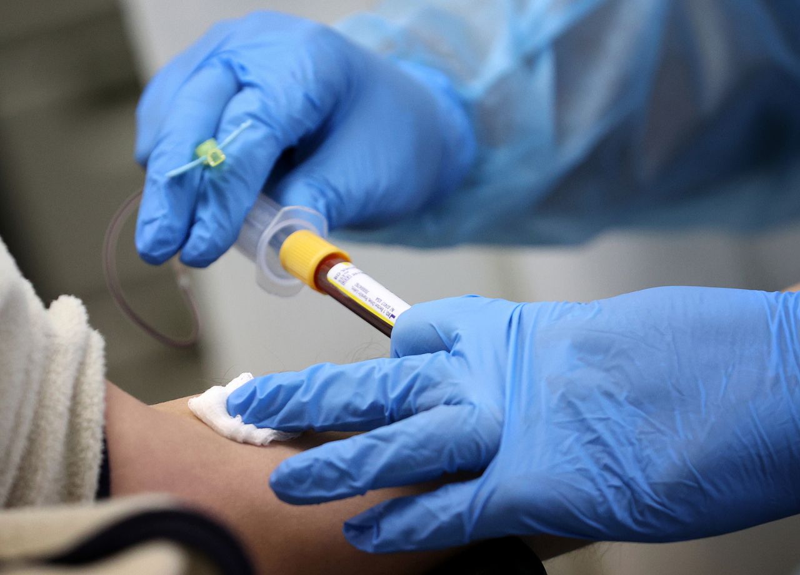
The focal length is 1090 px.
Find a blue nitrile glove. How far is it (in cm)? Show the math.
Position in the image: (304, 110)
Edges: (136, 153), (465, 113)
Size in pixels = √((465 − 136)² + (153 − 113)²) = 331 px
True size ≈ 16.0 cm
Distance = focal length × true size ÷ size in pixels = 1090 × 16.0 ÷ 331 = 52.7 cm
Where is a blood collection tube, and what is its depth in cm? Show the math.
Position in the image: (340, 279)
Edges: (284, 240), (396, 319)
Size in pixels = √((396 − 284)² + (319 − 240)²) = 137 px
True size ≈ 5.5 cm
Distance = focal length × true size ÷ size in pixels = 1090 × 5.5 ÷ 137 = 43.8 cm
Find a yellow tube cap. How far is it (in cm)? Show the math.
Position in the image: (306, 255)
Edges: (280, 260), (343, 250)
Size in pixels = √((343 − 280)² + (260 − 250)²) = 64 px
True size ≈ 2.6 cm
Distance = focal length × true size ÷ size in pixels = 1090 × 2.6 ÷ 64 = 44.3 cm
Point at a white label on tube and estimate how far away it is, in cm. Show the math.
Position in the image: (366, 291)
Edges: (331, 268), (399, 314)
Size in pixels = √((399 − 331)² + (314 − 268)²) = 82 px
True size ≈ 3.2 cm
Distance = focal length × true size ÷ size in pixels = 1090 × 3.2 ÷ 82 = 42.5 cm
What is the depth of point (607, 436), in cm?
37.6
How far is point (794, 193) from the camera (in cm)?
58.5
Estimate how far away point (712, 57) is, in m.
0.570
